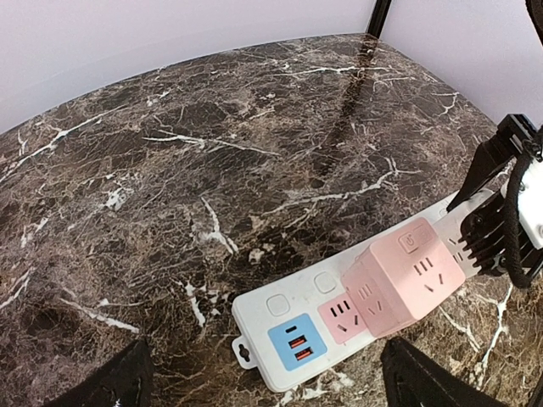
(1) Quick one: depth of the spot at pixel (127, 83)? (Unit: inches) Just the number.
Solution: 16.1
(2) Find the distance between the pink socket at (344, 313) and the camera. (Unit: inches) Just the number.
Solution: 8.1
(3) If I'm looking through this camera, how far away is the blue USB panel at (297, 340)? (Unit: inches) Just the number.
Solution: 7.6
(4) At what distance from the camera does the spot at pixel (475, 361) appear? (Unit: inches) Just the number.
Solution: 8.2
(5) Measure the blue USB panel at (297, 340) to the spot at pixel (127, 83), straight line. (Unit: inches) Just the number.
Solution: 17.3
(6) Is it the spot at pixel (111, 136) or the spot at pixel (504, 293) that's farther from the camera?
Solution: spot at pixel (111, 136)
